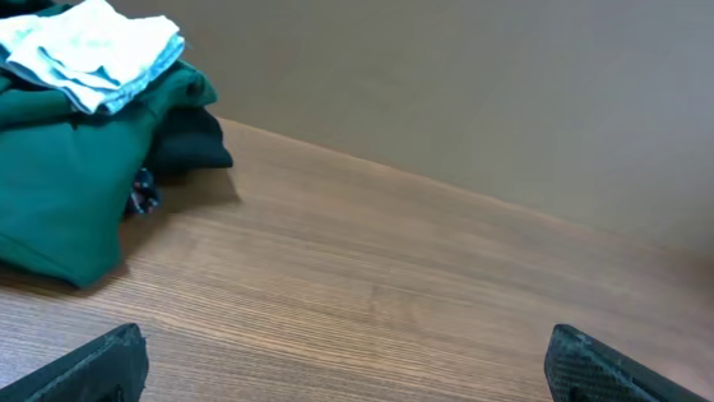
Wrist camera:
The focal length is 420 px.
Of the two, the spot at pixel (23, 118) and the spot at pixel (297, 208), which one is farther back?

The spot at pixel (297, 208)

How far from the camera would you say the spot at pixel (462, 220) is, in mm? No need to be exact.

About 556 mm

Checking: how far is the spot at pixel (473, 61) from my camera right now, in mm? No need to be exact.

About 548 mm

what depth is the spot at pixel (13, 135) at
[mm] No need to be exact.

About 283 mm

Please tell me whether the spot at pixel (571, 296) or the spot at pixel (621, 241) is farther from the camera.

The spot at pixel (621, 241)

What is the distance between the spot at pixel (13, 135) and the spot at pixel (571, 296), measured point to point, in mm? No need to be exact.

About 553 mm

